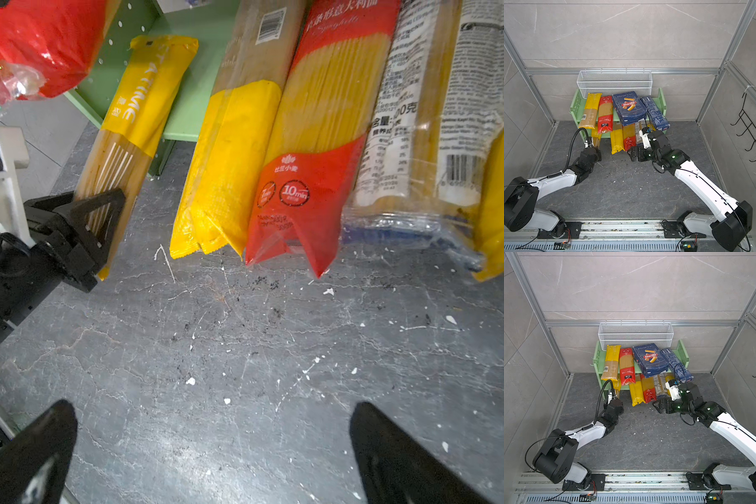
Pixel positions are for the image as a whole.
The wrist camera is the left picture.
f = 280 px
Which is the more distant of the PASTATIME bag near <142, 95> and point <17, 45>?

the PASTATIME bag near <142, 95>

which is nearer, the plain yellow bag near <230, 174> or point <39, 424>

point <39, 424>

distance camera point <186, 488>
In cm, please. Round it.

31 centimeters

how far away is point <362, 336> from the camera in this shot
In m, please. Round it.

0.32 meters

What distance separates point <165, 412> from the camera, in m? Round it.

0.35 meters

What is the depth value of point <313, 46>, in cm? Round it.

26 centimeters

